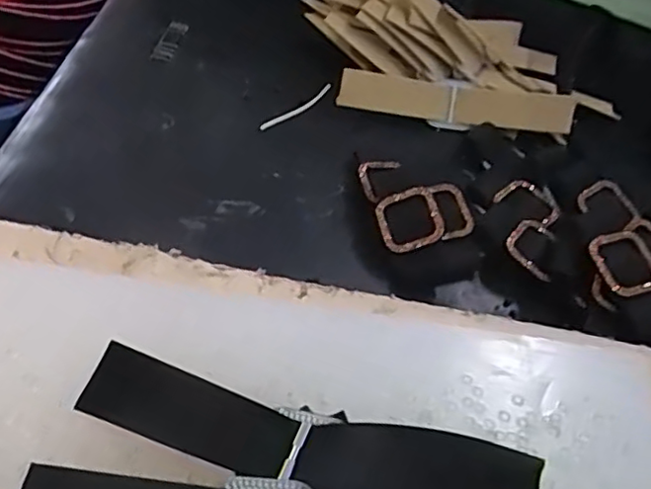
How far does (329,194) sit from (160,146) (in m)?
0.09

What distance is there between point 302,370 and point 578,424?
0.09 meters

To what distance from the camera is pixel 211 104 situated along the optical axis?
35.4cm

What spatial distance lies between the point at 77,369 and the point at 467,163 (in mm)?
246

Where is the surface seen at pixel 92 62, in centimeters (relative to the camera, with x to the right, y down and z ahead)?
(-13.8, -10.8, 37.0)

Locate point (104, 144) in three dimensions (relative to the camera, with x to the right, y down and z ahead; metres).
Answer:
(-0.114, -0.051, 0.323)

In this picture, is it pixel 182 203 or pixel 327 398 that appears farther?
pixel 182 203

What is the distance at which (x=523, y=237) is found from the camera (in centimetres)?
30.9

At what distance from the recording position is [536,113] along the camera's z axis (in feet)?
1.23

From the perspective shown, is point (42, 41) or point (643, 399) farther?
point (42, 41)

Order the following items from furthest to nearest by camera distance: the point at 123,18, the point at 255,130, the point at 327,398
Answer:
the point at 123,18 → the point at 255,130 → the point at 327,398

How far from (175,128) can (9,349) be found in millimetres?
173

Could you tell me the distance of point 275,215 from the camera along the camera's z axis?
0.31m

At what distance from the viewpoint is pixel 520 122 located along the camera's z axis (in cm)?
37.4

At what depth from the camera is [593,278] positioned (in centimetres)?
28.9

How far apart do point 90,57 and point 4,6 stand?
0.13m

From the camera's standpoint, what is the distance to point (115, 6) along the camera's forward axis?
1.381 feet

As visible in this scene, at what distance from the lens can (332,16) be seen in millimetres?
397

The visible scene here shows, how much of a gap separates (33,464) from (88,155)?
18.5 cm

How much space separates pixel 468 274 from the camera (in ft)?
1.01

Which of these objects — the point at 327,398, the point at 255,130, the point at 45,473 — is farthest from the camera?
the point at 255,130

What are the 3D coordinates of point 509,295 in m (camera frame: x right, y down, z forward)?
(0.084, 0.023, 0.304)

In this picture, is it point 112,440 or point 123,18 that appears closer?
point 112,440
